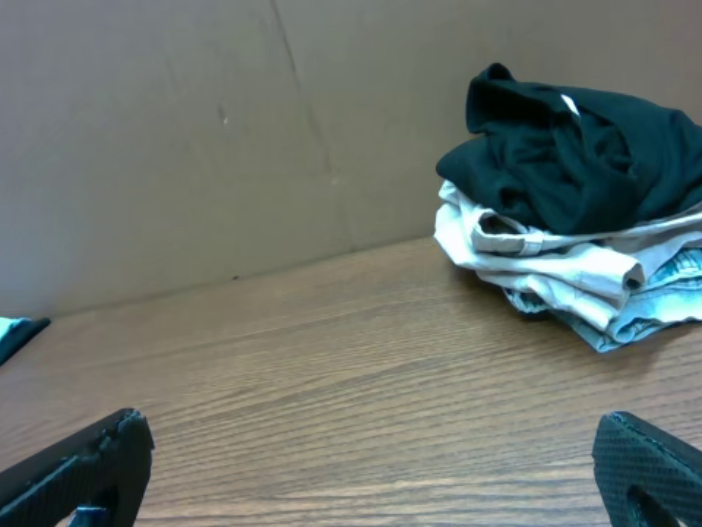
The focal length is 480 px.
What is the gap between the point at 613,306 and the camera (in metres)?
0.315

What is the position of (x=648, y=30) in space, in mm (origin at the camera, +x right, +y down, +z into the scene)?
(317, -249, 485)

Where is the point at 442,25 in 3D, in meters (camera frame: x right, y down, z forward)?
(0.098, -0.254, 0.500)

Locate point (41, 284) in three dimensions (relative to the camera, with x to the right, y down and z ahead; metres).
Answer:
(-0.468, 0.032, 0.735)

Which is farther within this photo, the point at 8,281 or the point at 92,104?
the point at 8,281

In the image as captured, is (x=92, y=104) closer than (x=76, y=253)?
Yes

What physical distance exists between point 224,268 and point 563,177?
0.485 metres

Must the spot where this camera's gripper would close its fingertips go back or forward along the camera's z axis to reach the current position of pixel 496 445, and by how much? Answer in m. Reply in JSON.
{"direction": "forward", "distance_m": 0.211}

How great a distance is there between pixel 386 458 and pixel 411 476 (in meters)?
0.024

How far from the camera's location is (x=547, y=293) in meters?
0.338

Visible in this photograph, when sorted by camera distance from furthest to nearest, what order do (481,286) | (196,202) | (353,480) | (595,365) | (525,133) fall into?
(196,202) > (481,286) > (525,133) > (595,365) > (353,480)

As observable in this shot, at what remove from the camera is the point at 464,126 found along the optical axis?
554 mm

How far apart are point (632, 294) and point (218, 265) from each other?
0.528 m

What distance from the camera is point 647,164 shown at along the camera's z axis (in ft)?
1.109

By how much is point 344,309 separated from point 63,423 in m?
0.306

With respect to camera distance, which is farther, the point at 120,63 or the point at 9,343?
the point at 9,343

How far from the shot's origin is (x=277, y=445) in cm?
36.8

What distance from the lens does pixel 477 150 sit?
41.4cm

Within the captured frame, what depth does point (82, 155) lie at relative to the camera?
24.10 inches

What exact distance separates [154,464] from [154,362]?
0.176 meters

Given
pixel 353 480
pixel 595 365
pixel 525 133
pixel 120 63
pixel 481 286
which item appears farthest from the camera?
pixel 120 63

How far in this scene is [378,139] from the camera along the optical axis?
0.570 metres

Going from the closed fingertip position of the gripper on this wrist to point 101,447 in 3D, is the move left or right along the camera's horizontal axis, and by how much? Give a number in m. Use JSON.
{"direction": "left", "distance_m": 0.045}

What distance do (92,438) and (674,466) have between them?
9.1 centimetres

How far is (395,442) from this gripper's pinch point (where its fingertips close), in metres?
0.258

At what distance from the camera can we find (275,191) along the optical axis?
0.616 meters

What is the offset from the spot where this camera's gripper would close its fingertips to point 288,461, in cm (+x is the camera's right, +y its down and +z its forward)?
(-4.9, 11.0, 25.4)
